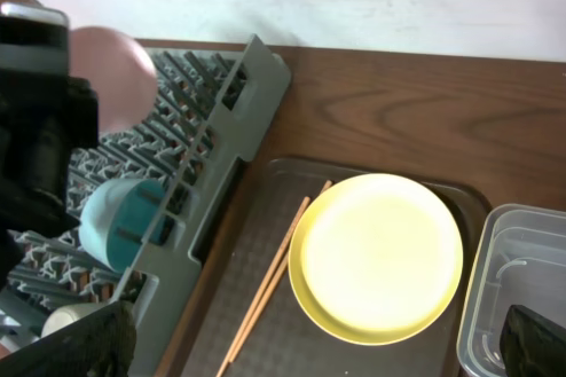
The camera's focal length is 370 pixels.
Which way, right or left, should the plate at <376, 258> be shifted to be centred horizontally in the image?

Left.

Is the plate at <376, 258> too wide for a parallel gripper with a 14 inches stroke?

No.

